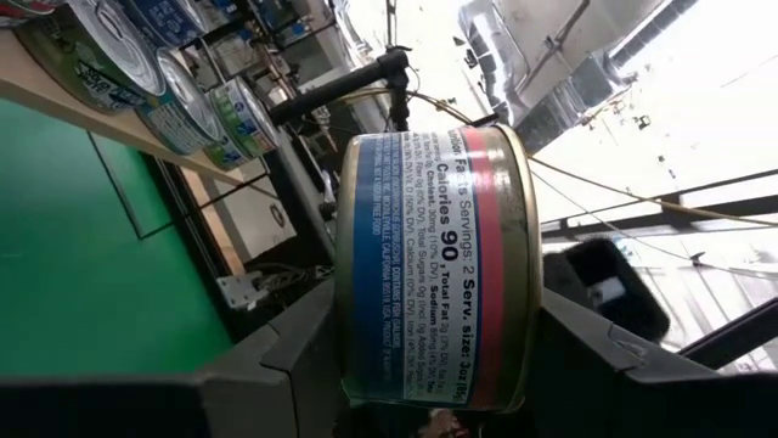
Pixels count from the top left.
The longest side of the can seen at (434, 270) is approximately 7 cm.
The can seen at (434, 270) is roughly 4 cm across.
